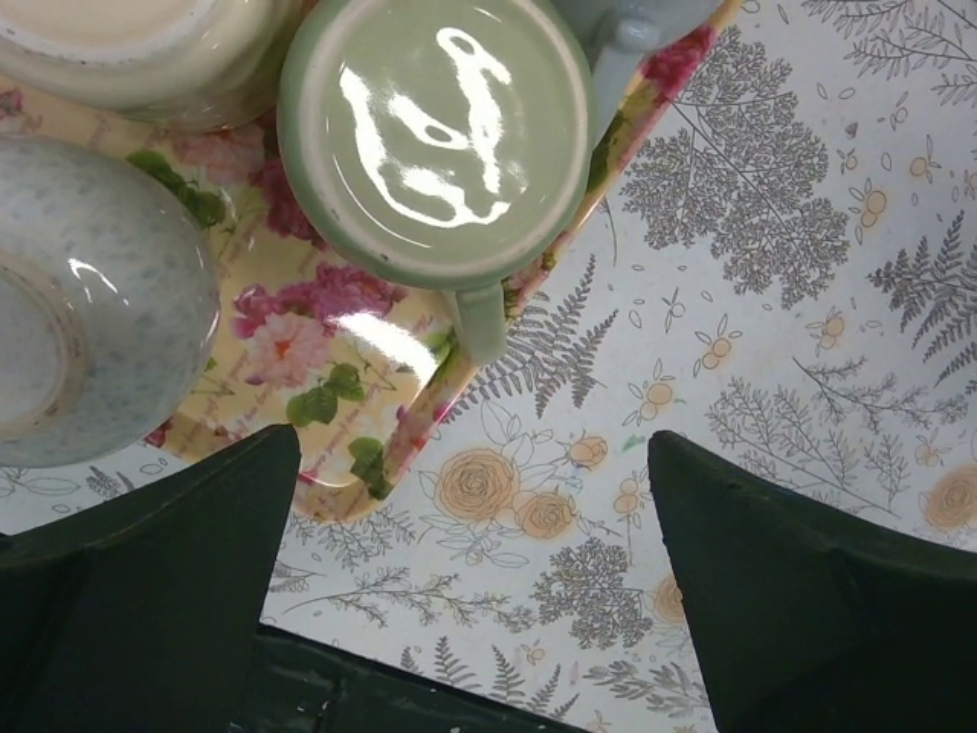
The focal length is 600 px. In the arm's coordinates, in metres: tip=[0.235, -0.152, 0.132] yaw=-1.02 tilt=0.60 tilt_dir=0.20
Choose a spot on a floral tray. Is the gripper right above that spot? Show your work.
Floral tray: pixel (377, 367)
Spot straight below the gripper: (414, 334)
Error right in the picture ≈ -0.016 m
Error up in the picture ≈ -0.014 m
Picture right, in the arm's axes = (cos(yaw), sin(yaw)) = (cos(-1.02), sin(-1.02)) = (0.523, -0.852)
Picture up, in the arm's axes = (-sin(yaw), cos(yaw)) = (0.852, 0.523)
Move = error right · picture right + error up · picture up = -0.016 · (0.523, -0.852) + (-0.014) · (0.852, 0.523) = (-0.020, 0.006) m
New position = tip + move = (0.235, -0.152) + (-0.020, 0.006) = (0.215, -0.146) m
Length of the move = √((-0.020)² + 0.006²) = 0.021 m
Lined up (within 0.02 m)? 0.021 ≥ 0.02, so no
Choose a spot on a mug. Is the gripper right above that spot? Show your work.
Mug: pixel (435, 118)
Spot straight below the gripper: (414, 334)
Error right in the picture ≈ -0.003 m
Error up in the picture ≈ 0.077 m
Picture right, in the arm's axes = (cos(yaw), sin(yaw)) = (cos(-1.02), sin(-1.02)) = (0.523, -0.852)
Picture up, in the arm's axes = (-sin(yaw), cos(yaw)) = (0.852, 0.523)
Move = error right · picture right + error up · picture up = -0.003 · (0.523, -0.852) + 0.077 · (0.852, 0.523) = (0.064, 0.043) m
New position = tip + move = (0.235, -0.152) + (0.064, 0.043) = (0.299, -0.109) m
Length of the move = √(0.064² + 0.043²) = 0.077 m
Lined up (within 0.02 m)? 0.077 ≥ 0.02, so no
